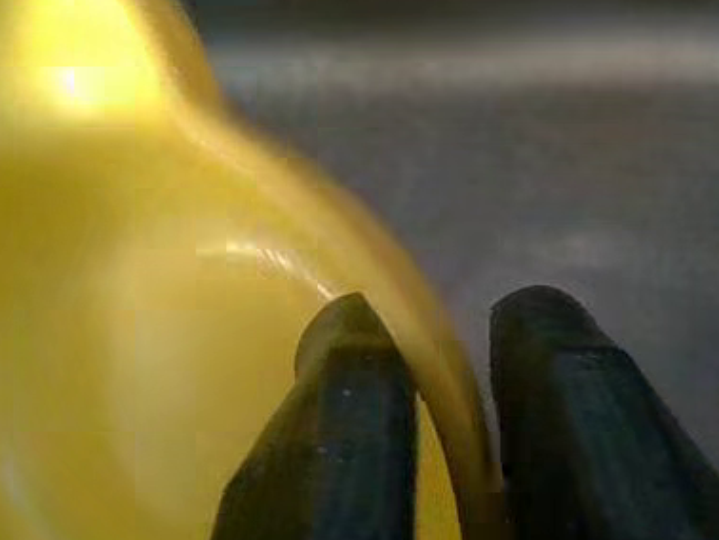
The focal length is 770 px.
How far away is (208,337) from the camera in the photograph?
0.132 meters

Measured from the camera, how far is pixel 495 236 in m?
0.263

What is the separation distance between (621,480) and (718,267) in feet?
0.695

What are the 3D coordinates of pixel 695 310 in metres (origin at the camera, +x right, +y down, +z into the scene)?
(0.108, 0.013, 0.243)

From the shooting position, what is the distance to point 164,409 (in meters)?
0.136

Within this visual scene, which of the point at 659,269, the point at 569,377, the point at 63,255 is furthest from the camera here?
the point at 659,269

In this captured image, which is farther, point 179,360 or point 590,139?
point 590,139

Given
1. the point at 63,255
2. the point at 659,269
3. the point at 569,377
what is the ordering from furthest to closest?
1. the point at 659,269
2. the point at 63,255
3. the point at 569,377

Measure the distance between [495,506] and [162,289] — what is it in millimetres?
75

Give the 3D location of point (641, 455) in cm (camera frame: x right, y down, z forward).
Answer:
(2.3, 1.5, 6.2)

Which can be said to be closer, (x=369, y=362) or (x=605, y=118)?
(x=369, y=362)

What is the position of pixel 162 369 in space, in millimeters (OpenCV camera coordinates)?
(-35, 18, 136)

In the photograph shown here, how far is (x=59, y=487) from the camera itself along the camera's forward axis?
0.138 m

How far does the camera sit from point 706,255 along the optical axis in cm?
25.1

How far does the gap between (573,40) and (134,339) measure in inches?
7.70

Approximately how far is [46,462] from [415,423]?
0.306 feet

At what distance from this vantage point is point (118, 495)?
0.449 ft

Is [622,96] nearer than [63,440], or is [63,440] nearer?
[63,440]

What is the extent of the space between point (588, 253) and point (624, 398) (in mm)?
199

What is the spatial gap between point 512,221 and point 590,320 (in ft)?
0.614

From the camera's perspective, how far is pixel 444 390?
0.081 metres

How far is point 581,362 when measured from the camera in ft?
0.228

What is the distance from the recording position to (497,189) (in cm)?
27.1
